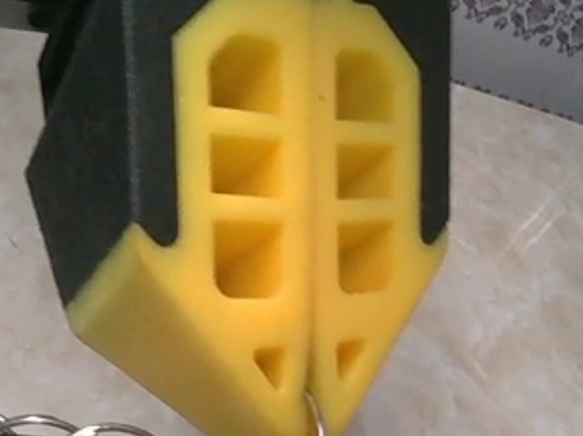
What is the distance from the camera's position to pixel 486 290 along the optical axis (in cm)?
54.8

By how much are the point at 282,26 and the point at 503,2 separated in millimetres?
743

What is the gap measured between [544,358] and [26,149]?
1.187 feet

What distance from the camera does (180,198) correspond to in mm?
94

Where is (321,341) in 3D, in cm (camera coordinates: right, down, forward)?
(0.4, 1.7, 10.4)

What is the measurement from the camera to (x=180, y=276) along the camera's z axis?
9.4 cm

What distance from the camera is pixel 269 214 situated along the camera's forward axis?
0.10 m

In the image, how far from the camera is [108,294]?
10.1cm

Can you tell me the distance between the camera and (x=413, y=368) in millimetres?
461

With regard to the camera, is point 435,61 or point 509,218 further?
point 509,218

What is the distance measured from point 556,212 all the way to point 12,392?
0.49 metres

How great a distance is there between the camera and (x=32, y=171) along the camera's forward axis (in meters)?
0.13

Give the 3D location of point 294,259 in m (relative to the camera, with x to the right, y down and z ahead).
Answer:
(0.000, 0.006, 0.103)

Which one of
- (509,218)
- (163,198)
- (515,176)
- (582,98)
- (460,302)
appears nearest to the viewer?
(163,198)

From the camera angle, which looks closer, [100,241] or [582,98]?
[100,241]

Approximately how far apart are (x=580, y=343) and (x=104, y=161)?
519 millimetres

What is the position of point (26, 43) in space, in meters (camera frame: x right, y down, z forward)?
(-0.176, -0.114, 0.522)

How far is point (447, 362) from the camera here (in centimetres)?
47.8

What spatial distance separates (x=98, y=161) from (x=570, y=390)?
1.569 ft

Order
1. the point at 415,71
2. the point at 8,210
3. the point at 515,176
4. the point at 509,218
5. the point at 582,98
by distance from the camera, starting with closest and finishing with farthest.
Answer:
the point at 415,71, the point at 8,210, the point at 509,218, the point at 515,176, the point at 582,98

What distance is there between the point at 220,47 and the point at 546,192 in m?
0.63

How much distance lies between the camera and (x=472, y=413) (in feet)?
1.49

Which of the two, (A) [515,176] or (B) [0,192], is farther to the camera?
(A) [515,176]
